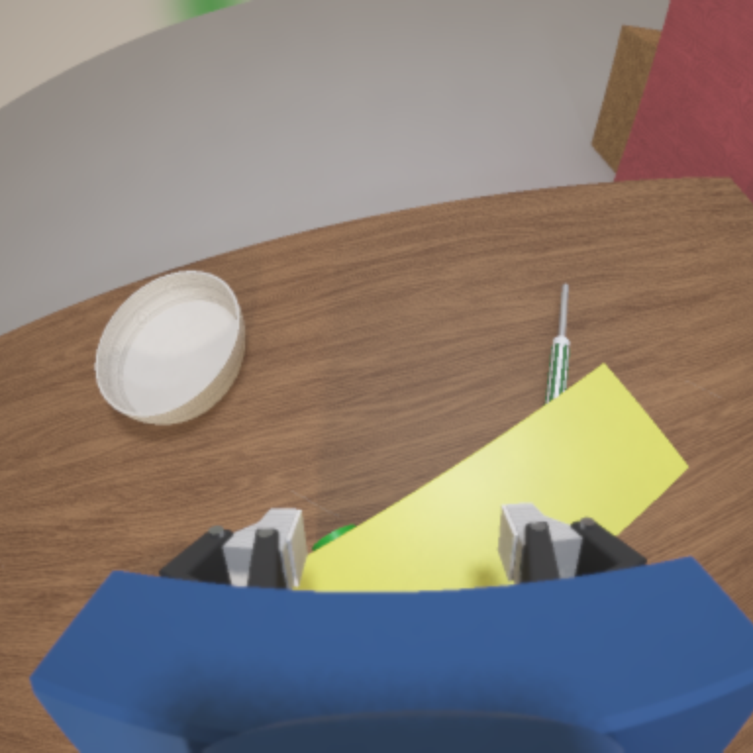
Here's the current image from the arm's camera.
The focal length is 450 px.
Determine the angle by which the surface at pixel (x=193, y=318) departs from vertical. 90°
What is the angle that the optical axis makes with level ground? 62°
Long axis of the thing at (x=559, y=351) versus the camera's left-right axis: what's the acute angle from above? 74°
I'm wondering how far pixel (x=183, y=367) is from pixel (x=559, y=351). 13.1 inches
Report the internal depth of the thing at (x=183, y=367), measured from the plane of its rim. 1.4 inches
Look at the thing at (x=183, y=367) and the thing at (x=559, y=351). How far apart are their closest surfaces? 10.0 inches
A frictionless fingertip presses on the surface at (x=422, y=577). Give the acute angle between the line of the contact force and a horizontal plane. 90°
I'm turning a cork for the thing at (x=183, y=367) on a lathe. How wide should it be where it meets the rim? 5.7 inches
